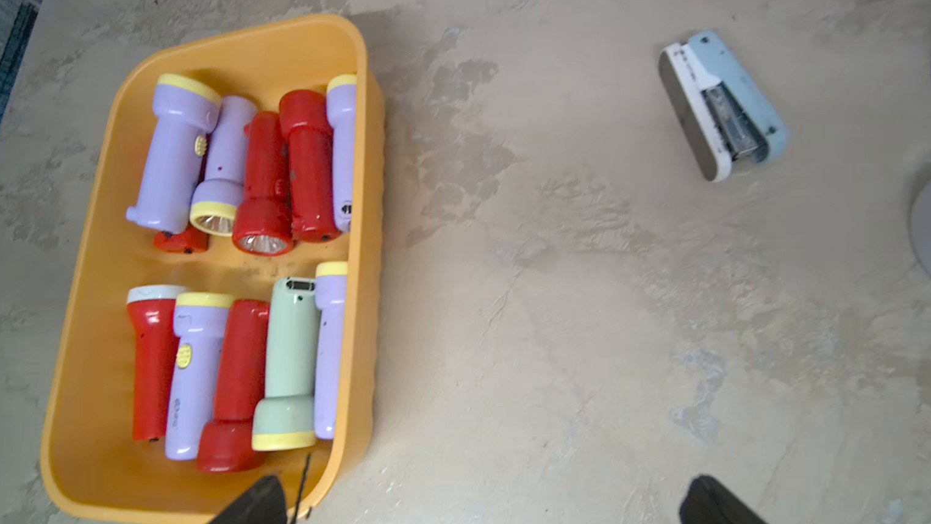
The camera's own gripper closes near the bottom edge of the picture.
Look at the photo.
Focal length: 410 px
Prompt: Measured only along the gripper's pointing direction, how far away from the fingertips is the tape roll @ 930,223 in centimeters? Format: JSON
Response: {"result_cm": 18.3}

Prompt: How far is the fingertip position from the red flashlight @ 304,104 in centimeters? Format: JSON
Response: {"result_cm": 35.7}

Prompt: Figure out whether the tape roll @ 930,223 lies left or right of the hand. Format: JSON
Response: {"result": "right"}

